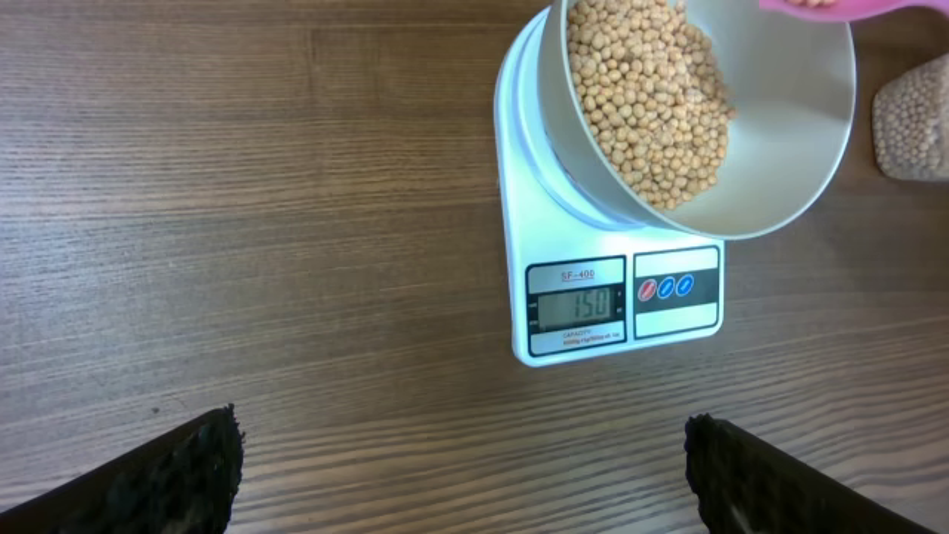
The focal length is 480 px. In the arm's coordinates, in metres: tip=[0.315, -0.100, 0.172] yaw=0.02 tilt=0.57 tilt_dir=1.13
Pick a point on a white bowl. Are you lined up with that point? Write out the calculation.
White bowl: pixel (786, 57)
Where the gripper would land: (384, 341)
Offset right in the picture ≈ 0.209 m
Offset up in the picture ≈ 0.161 m
Picture right, in the arm's axes = (cos(yaw), sin(yaw)) = (cos(0.02), sin(0.02)) = (1.000, 0.020)
Picture up, in the arm's axes = (-sin(yaw), cos(yaw)) = (-0.020, 1.000)
Move = offset right × picture right + offset up × picture up = 0.209 × (1.000, 0.020) + 0.161 × (-0.020, 1.000) = (0.206, 0.165) m
Target = tip + move = (0.315, -0.100) + (0.206, 0.165) = (0.521, 0.065) m
Distance to move = √(0.206² + 0.165²) = 0.264 m
Lined up (within 0.02 m)? 0.264 ≥ 0.02, so no
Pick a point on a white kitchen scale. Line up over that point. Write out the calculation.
White kitchen scale: pixel (614, 282)
Where the gripper would land: (384, 341)
Offset right in the picture ≈ 0.136 m
Offset up in the picture ≈ 0.035 m
Picture right, in the arm's axes = (cos(yaw), sin(yaw)) = (cos(0.02), sin(0.02)) = (1.000, 0.020)
Picture up, in the arm's axes = (-sin(yaw), cos(yaw)) = (-0.020, 1.000)
Move = offset right × picture right + offset up × picture up = 0.136 × (1.000, 0.020) + 0.035 × (-0.020, 1.000) = (0.135, 0.038) m
Target = tip + move = (0.315, -0.100) + (0.135, 0.038) = (0.450, -0.062) m
Distance to move = √(0.135² + 0.038²) = 0.140 m
Lined up already (within 0.02 m)? 0.140 ≥ 0.02, so no
